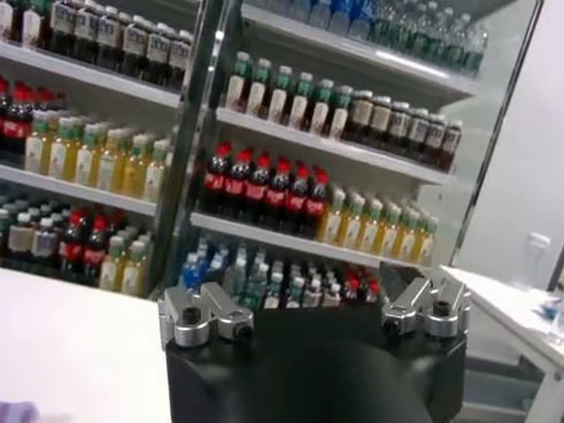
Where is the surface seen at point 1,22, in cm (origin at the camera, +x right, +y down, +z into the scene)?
(-82.0, -55.6, 120.5)

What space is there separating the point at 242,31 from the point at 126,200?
2.222 feet

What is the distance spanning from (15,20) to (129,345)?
1230mm

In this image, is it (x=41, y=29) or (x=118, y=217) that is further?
(x=118, y=217)

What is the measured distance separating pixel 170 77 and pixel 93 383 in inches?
43.57

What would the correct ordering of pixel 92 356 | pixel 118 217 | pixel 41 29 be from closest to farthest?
1. pixel 92 356
2. pixel 41 29
3. pixel 118 217

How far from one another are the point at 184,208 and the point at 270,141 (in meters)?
0.487

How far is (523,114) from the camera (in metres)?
1.835

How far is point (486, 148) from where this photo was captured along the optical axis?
3.993 ft

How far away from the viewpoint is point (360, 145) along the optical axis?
133.9cm

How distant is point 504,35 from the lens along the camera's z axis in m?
1.223

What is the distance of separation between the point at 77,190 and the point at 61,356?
0.987 metres

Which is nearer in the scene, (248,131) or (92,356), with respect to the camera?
(92,356)

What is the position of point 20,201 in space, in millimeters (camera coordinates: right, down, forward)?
(-906, -34, 1407)

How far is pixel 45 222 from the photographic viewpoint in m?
1.294

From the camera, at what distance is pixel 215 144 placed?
1305 millimetres

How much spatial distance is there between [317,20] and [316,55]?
0.491 feet

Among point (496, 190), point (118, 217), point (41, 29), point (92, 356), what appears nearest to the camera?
point (92, 356)

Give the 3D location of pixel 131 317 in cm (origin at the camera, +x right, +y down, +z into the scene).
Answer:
(-17.8, 12.7, 47.0)

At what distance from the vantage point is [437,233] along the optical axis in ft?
4.505

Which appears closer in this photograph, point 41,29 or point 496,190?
point 41,29

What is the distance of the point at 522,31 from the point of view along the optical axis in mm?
1146

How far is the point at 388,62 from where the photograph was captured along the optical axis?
1271mm
